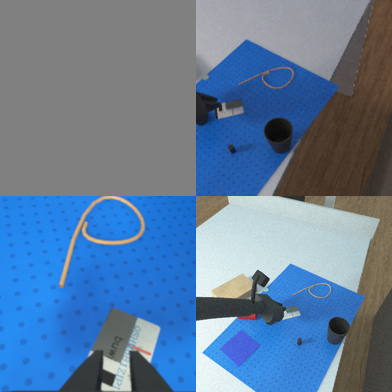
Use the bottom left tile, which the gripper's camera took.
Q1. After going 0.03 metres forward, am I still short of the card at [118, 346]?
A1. yes

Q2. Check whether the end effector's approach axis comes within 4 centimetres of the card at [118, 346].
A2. yes

